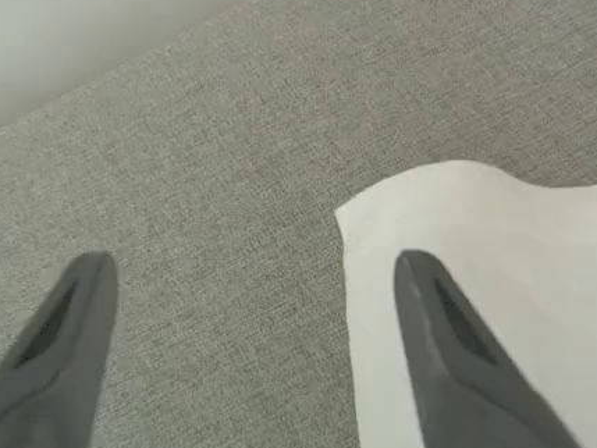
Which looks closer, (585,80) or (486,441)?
(486,441)

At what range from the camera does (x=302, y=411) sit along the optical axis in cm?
19.1

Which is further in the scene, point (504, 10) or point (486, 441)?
point (504, 10)

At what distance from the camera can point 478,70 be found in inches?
8.82

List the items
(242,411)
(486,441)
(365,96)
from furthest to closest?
1. (365,96)
2. (242,411)
3. (486,441)

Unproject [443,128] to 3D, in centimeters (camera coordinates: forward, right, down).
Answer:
(21.6, 4.5, -3.0)

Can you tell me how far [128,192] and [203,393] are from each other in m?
0.07

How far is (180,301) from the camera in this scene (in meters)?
0.21

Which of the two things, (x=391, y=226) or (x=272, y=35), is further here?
(x=272, y=35)

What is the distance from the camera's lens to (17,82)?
33.5 centimetres

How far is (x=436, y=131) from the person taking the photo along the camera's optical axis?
8.52 inches

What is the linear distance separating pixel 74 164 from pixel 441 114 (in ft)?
0.42

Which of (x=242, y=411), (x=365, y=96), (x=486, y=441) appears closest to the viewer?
(x=486, y=441)

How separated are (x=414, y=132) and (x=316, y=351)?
0.07 meters

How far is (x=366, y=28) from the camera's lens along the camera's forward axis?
242mm

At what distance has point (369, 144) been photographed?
21.9 cm

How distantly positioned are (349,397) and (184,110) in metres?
0.12

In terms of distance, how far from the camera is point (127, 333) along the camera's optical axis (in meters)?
0.21

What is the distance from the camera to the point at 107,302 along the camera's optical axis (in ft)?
0.31

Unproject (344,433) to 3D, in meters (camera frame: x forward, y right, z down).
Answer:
(0.186, 0.012, 0.055)

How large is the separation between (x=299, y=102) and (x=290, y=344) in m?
0.08

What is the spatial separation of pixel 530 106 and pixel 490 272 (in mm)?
58

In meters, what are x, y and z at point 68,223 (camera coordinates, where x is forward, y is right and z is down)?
(0.231, -0.078, 0.000)
